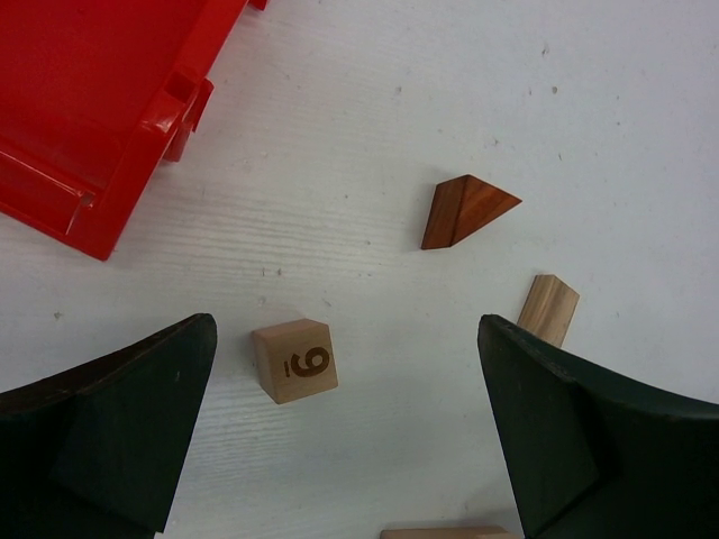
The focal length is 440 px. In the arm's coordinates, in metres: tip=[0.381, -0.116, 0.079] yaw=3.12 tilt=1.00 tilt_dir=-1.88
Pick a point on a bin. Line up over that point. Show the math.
Bin: pixel (102, 100)
Where the gripper would land: (299, 338)
Error right in the picture ≈ -0.084 m
Error up in the picture ≈ 0.101 m
Picture right, in the arm's axes = (cos(yaw), sin(yaw)) = (cos(3.12), sin(3.12)) = (-1.000, 0.022)
Picture up, in the arm's axes = (-sin(yaw), cos(yaw)) = (-0.022, -1.000)
Move = error right × picture right + error up × picture up = -0.084 × (-1.000, 0.022) + 0.101 × (-0.022, -1.000) = (0.082, -0.103) m
Goal = tip + move = (0.381, -0.116) + (0.082, -0.103) = (0.463, -0.219) m
Length of the move = √(0.082² + (-0.103)²) = 0.132 m
Lined up already (within 0.02 m)? 0.132 ≥ 0.02, so no
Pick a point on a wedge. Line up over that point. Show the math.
Wedge: pixel (466, 210)
Where the gripper would land: (299, 338)
Error right in the picture ≈ 0.091 m
Error up in the picture ≈ 0.067 m
Picture right, in the arm's axes = (cos(yaw), sin(yaw)) = (cos(3.12), sin(3.12)) = (-1.000, 0.022)
Picture up, in the arm's axes = (-sin(yaw), cos(yaw)) = (-0.022, -1.000)
Move = error right × picture right + error up × picture up = 0.091 × (-1.000, 0.022) + 0.067 × (-0.022, -1.000) = (-0.092, -0.065) m
Goal = tip + move = (0.381, -0.116) + (-0.092, -0.065) = (0.289, -0.181) m
Length of the move = √((-0.092)² + (-0.065)²) = 0.113 m
Lined up already (within 0.02 m)? 0.113 ≥ 0.02, so no
